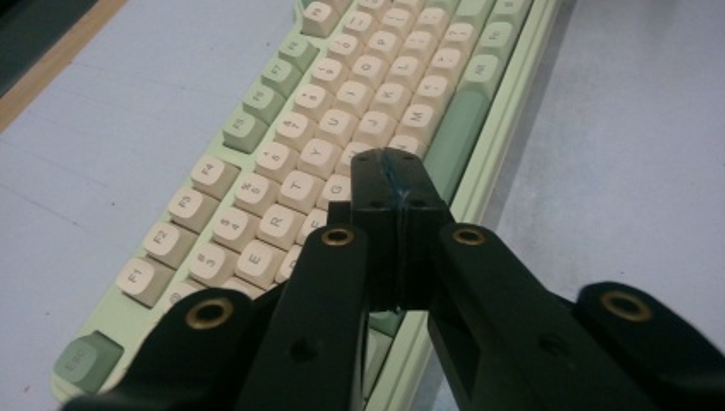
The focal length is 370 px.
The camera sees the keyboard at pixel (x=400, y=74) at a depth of 18.8 cm.
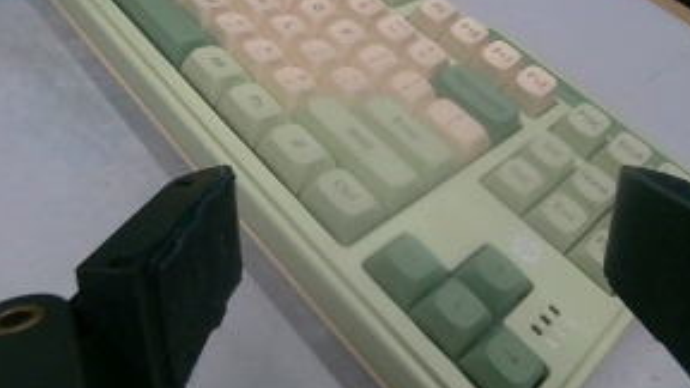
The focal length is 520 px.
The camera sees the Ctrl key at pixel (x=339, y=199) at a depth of 15.9 cm.
